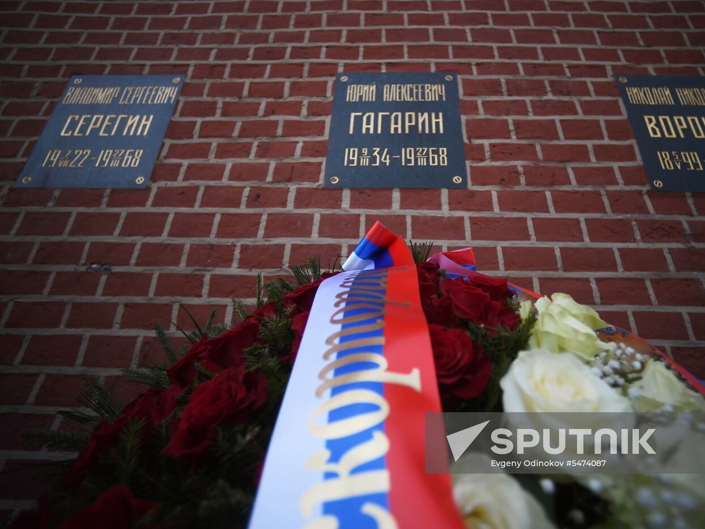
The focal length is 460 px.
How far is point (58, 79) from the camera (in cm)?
219.9
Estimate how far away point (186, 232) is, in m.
1.887
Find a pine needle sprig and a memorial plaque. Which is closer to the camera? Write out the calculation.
Pine needle sprig: pixel (57, 439), depth ≈ 92.1 cm
Memorial plaque: pixel (104, 132), depth ≈ 205.5 cm
Comparison: 92.1 < 205.5
Answer: pine needle sprig
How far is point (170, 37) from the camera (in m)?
2.308
